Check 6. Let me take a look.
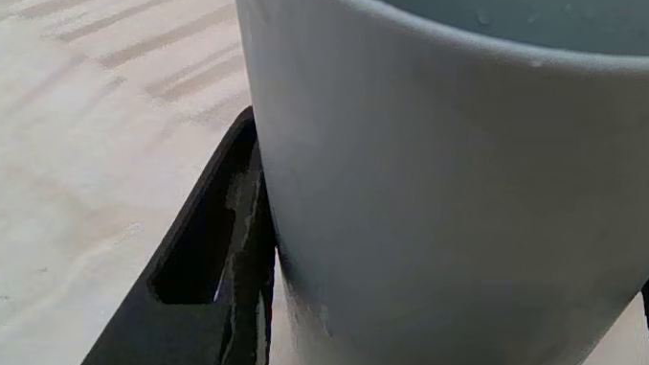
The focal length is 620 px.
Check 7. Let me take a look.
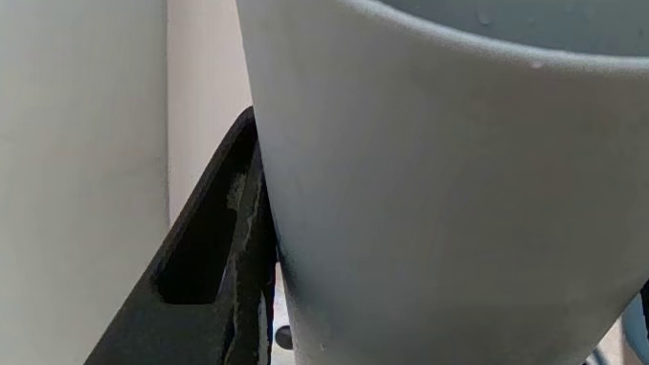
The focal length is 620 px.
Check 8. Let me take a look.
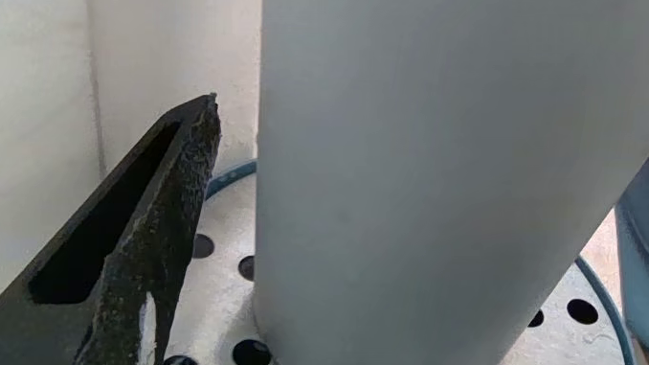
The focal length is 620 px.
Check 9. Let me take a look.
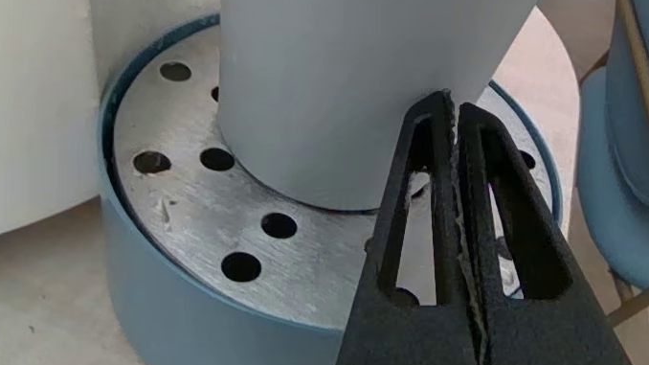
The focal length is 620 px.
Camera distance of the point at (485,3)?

About 0.117 meters.

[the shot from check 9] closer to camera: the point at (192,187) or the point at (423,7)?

It's the point at (423,7).

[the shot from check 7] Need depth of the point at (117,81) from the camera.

Looks like 0.128 meters.

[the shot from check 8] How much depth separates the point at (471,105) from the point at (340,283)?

Roughly 0.029 meters farther from the camera.

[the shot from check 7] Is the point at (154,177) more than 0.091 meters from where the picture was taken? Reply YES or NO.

YES

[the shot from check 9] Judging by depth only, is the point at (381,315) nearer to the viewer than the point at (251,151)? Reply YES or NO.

YES

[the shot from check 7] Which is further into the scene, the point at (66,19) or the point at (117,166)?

The point at (117,166).

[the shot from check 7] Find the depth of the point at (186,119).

Somewhere near 0.147 meters.

